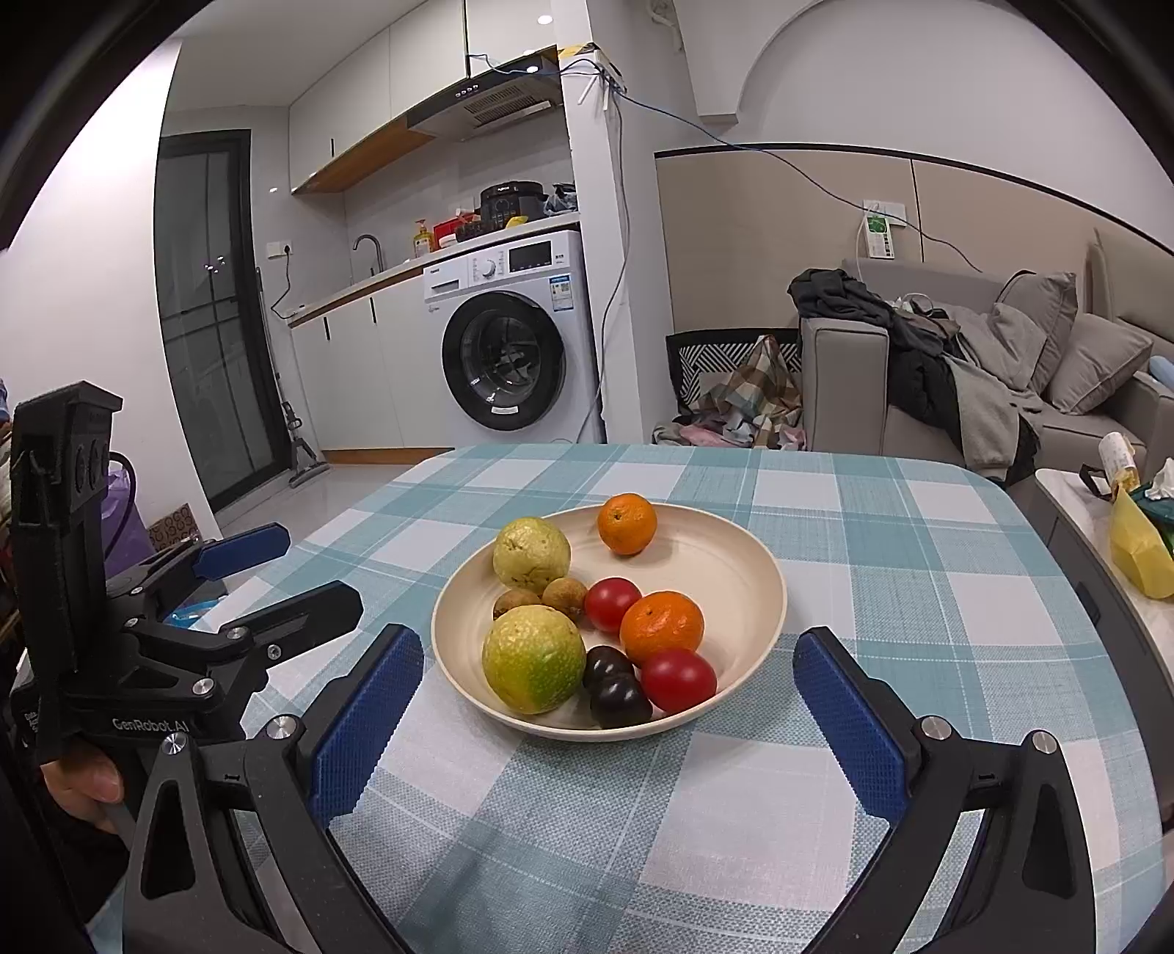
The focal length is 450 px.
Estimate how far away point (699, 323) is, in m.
1.683
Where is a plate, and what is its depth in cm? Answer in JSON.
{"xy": [698, 555], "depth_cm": 29.3}
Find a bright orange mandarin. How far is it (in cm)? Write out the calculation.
Pixel: (662, 621)
Endpoints: (620, 636), (701, 614)
Apparent size = √((701 − 620)² + (636 − 614)²) = 84 px
Physical size ≈ 3.9 cm
Depth = focal length × physical size ÷ apparent size = 450 × 3.9 ÷ 84 = 20.9 cm
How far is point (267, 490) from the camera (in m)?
1.872
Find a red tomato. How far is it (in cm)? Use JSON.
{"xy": [679, 680], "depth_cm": 16.9}
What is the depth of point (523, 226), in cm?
121.4
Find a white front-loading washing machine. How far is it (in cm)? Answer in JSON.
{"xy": [507, 339], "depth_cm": 156.2}
